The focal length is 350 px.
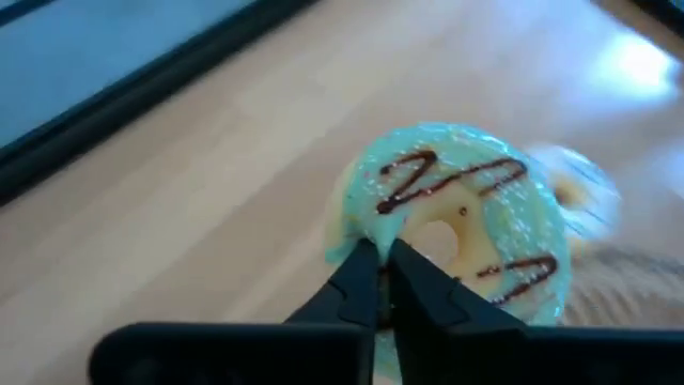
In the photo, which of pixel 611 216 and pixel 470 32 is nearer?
pixel 611 216

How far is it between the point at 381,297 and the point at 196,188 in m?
0.186

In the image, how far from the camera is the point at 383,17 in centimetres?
32.8

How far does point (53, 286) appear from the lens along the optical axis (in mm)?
201

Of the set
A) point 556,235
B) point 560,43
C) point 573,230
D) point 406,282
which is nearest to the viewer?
point 406,282

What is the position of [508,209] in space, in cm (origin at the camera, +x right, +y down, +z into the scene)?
(5.1, 0.4, 10.8)

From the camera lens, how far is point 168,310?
0.207 meters

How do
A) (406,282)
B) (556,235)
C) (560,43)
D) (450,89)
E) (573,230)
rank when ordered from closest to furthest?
(406,282) < (556,235) < (573,230) < (450,89) < (560,43)

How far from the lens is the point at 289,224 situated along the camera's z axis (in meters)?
0.239

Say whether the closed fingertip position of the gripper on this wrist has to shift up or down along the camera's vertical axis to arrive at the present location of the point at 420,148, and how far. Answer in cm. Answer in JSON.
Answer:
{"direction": "up", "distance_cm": 3.5}

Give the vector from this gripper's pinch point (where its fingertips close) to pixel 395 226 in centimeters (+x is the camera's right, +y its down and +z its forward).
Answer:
(0.5, -1.0, -0.6)

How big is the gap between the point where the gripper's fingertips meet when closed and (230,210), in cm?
15.5

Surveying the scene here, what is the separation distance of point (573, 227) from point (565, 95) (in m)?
0.159

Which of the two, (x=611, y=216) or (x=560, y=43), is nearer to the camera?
(x=611, y=216)

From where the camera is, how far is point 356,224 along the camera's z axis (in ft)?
0.343

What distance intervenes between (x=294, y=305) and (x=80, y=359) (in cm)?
12.0

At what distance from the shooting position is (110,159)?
9.25 inches

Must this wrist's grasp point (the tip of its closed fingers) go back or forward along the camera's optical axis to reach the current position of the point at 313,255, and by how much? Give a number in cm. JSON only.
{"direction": "forward", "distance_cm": 12.3}

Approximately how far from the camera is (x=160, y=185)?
0.769 ft

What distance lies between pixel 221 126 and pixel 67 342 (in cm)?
16.3

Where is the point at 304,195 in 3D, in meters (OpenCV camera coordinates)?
(-0.030, -0.001, 0.248)

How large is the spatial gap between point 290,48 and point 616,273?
0.314 metres

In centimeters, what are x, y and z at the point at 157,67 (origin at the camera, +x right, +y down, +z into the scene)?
(-14.0, -9.6, 25.6)

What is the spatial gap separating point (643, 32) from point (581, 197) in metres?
0.280

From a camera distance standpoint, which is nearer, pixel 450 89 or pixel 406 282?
pixel 406 282

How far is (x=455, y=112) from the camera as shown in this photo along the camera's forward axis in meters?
0.298

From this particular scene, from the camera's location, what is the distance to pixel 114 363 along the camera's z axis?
0.035 metres
